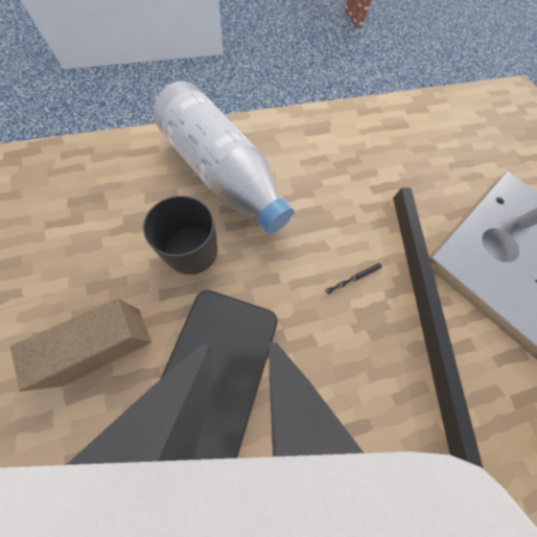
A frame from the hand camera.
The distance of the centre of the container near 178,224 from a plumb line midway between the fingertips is 10.6 cm.
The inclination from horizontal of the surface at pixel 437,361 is 90°.
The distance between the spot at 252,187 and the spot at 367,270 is 12.4 cm.
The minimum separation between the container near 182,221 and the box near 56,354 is 4.0 cm.
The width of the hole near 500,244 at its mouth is 3.6 cm.
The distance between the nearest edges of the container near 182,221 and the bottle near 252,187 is 2.0 cm.
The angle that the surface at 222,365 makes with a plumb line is 90°.
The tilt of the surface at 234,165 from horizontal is 19°.
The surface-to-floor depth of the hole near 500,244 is 1.2 cm.
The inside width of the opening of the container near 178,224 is 4.8 cm.
